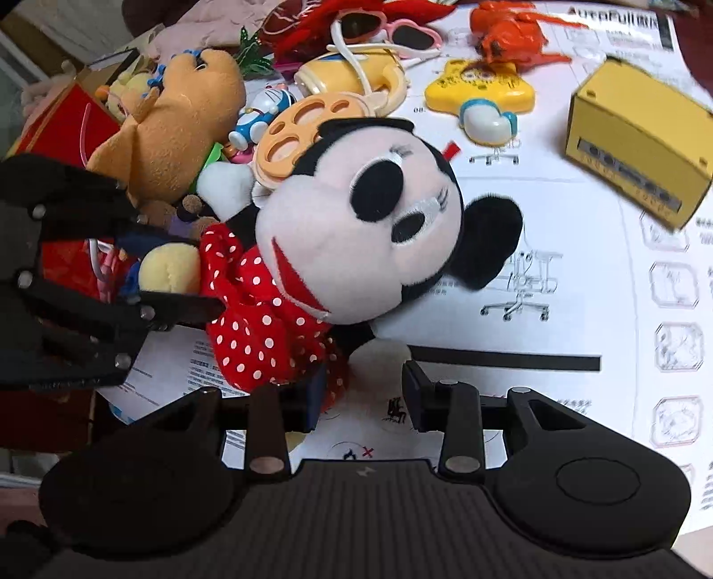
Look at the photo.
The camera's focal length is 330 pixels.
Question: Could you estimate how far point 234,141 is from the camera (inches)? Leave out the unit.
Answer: 10.8

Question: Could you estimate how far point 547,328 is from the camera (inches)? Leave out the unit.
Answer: 6.6

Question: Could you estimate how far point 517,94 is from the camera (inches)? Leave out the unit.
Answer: 8.2

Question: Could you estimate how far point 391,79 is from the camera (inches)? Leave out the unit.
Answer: 10.3

